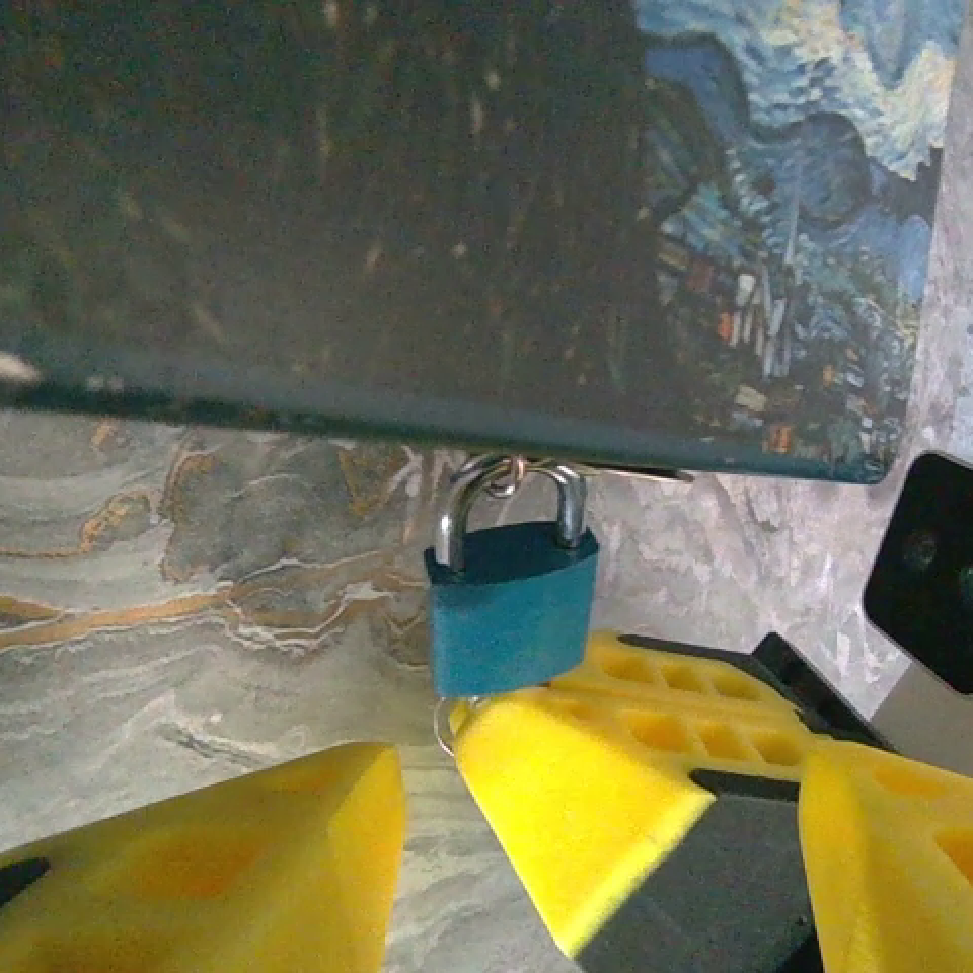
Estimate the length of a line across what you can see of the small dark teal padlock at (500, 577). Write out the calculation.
Real span ~ 2.5 cm
Edge pixels: (430, 577), (594, 577)
Apparent span = 594 - 430 = 164 px
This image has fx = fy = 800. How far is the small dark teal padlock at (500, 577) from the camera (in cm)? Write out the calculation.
Depth = focal length * real span / apparent span = 800 * 2.5 / 164 = 12.2 cm
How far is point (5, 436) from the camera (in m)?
0.09
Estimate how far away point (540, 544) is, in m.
0.12
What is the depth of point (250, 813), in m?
0.07
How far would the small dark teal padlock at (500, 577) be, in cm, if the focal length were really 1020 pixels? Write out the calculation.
Depth = focal length * real span / apparent span = 1020 * 2.5 / 164 = 15.5 cm
